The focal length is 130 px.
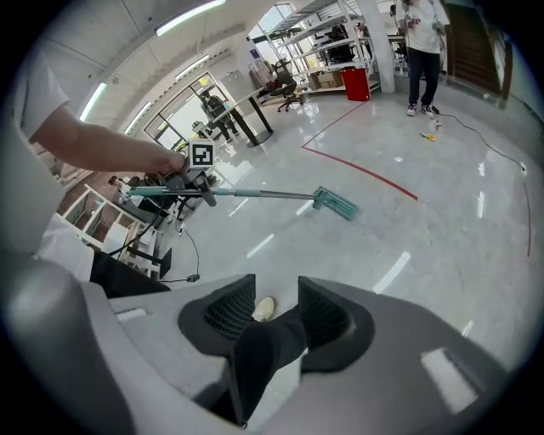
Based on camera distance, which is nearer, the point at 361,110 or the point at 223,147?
the point at 361,110

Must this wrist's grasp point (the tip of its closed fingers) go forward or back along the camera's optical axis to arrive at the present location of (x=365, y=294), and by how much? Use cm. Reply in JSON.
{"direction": "back", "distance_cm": 4.0}

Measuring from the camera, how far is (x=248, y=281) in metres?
0.10

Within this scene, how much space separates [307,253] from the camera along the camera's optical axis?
0.74 m

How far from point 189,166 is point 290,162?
44.65 inches

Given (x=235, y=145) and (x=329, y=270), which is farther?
(x=235, y=145)

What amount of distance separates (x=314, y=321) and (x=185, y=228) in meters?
2.14

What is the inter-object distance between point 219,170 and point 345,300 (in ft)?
8.15

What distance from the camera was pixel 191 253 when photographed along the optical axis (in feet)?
4.33

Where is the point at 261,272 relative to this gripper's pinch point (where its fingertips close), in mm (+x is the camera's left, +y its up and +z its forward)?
(83, -315, 710)

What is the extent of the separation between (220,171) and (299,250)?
2.00 meters

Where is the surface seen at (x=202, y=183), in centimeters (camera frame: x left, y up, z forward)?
(20.4, 9.5, 32.9)

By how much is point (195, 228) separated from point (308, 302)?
1.81 meters

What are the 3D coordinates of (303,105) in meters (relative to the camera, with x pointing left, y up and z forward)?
(-0.573, 2.209, 2.023)

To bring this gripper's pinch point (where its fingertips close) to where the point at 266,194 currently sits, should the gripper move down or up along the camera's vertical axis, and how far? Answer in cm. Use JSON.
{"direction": "up", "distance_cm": 14.2}

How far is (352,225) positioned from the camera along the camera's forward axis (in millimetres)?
683

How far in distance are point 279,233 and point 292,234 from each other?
10.4 centimetres

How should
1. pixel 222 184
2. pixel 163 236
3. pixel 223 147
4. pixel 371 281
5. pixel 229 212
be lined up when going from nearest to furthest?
pixel 371 281, pixel 229 212, pixel 222 184, pixel 163 236, pixel 223 147

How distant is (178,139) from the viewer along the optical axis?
3.81 m

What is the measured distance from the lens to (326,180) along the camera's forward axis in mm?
927

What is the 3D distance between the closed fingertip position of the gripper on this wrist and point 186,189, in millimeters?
365

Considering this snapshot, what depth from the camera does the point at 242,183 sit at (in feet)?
4.86

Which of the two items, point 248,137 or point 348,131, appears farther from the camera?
point 248,137

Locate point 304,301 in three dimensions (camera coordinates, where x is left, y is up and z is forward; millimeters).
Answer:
(-26, -72, 97)

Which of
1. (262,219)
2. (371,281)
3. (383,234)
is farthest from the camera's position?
(262,219)

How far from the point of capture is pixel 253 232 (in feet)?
3.36

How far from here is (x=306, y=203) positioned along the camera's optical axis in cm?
91.6
